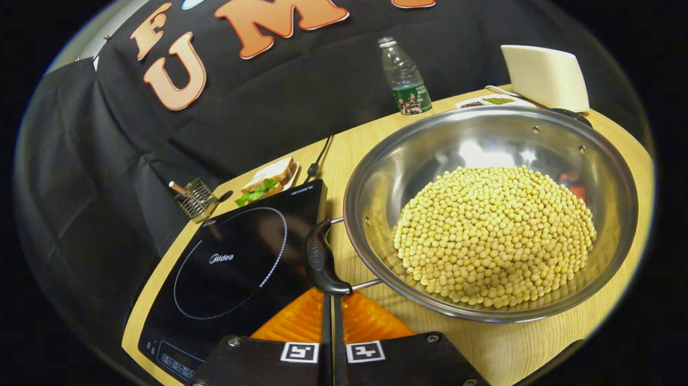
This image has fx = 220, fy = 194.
- cooktop in view: true
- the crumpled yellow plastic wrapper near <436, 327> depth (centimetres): no crumpled yellow plastic wrapper in view
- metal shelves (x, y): no metal shelves in view
